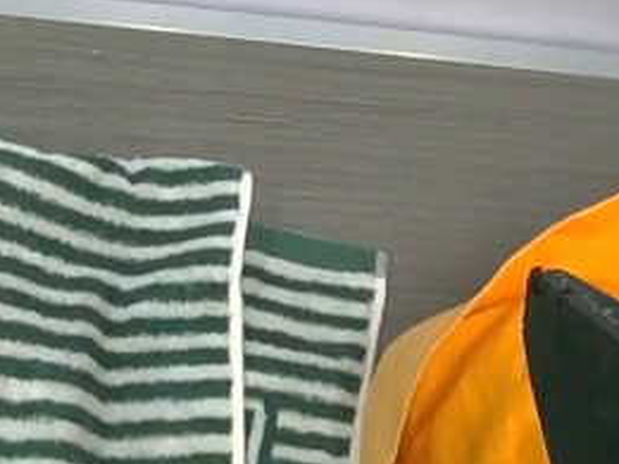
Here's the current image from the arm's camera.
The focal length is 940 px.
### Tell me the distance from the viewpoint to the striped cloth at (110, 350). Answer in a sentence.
Relative to the camera, the striped cloth at (110, 350) sits at a depth of 16.8 inches.

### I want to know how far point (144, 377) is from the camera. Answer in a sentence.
From where the picture was taken, point (144, 377) is about 16.7 inches away.

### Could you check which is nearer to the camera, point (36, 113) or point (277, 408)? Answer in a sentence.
Between point (36, 113) and point (277, 408), the one more in the foreground is point (277, 408).

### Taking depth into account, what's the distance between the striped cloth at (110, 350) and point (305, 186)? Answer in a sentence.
The striped cloth at (110, 350) and point (305, 186) sit about 5.7 inches from each other.

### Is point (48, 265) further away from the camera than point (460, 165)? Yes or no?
No

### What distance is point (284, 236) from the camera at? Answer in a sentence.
The picture puts point (284, 236) at a depth of 18.9 inches.

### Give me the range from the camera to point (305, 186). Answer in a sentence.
Point (305, 186) appears at a camera distance of 20.0 inches.

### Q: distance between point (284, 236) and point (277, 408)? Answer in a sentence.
The direct distance between point (284, 236) and point (277, 408) works out to 3.6 inches.

